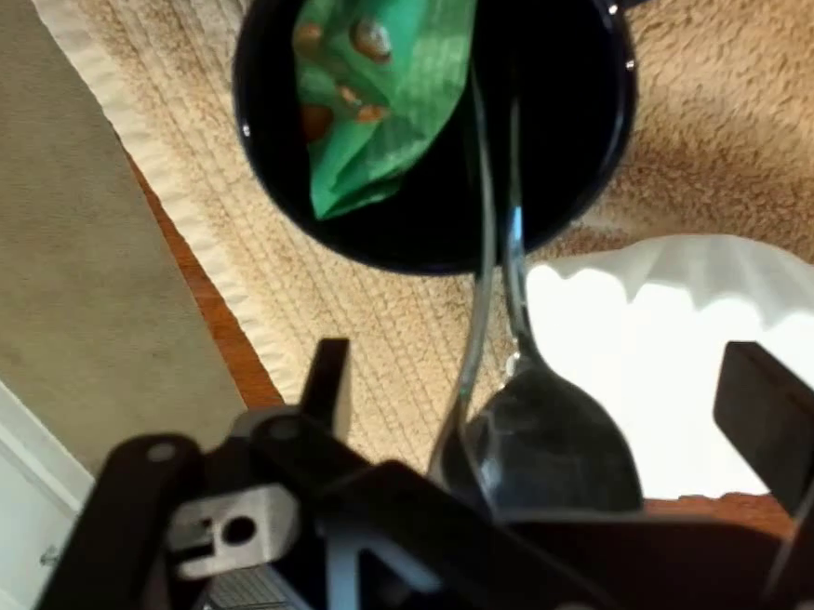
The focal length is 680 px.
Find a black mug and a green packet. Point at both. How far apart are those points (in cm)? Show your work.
Black mug: at (412, 234), depth: about 16.9 cm
Green packet: at (383, 25), depth: about 14.0 cm
Difference across the image: about 4.1 cm
Depth difference = 16.9 - 14.0 = 2.9 cm
Straight-line distance = sqrt(difference across the image^2 + depth difference^2) = sqrt(4.1^2 + 2.9^2) = 5.0 cm
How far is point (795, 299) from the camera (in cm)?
19.6
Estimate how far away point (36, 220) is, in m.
1.272
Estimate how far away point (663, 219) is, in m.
0.257
